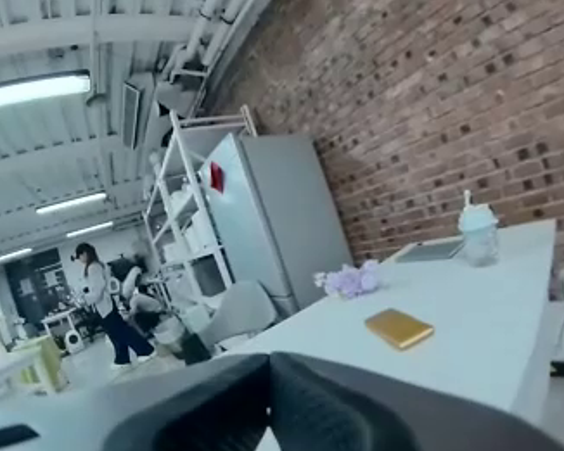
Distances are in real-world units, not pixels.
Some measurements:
dist the point at 51,218 to the point at 272,82? Spell it out. Four hundred ninety-three centimetres.
Quick one: depth of the calculator near 398,325? Spell it out. Forty-nine centimetres.
Determine the distance from the calculator near 398,325 to the point at 488,299. Spell it out. Twenty centimetres.
Need to know if the point at 272,209 is further from the camera than the point at 51,218. Nope.
Estimate the distance from the camera to the point at 300,23. Spell it out. One hundred forty-three centimetres.
how much behind the point at 488,299 is the point at 272,82
Spell it out. One hundred thirty-three centimetres.
